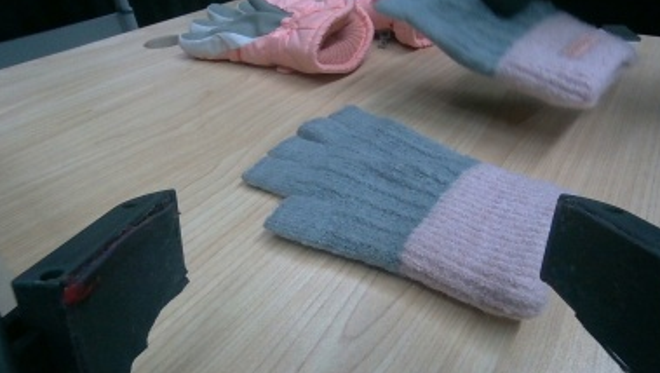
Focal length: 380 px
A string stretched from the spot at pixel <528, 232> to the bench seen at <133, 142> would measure 24.7 cm.
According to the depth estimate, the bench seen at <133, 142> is 26.0 cm from the camera.
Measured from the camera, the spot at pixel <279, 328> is 14.1 cm away.
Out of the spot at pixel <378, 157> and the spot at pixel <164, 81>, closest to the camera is the spot at pixel <378, 157>.
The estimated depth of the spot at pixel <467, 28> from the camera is 23.3 cm.
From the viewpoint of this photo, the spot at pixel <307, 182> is 19.8 cm away.
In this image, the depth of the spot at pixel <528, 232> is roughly 14.7 cm.
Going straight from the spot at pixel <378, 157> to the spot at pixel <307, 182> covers 4.3 cm.
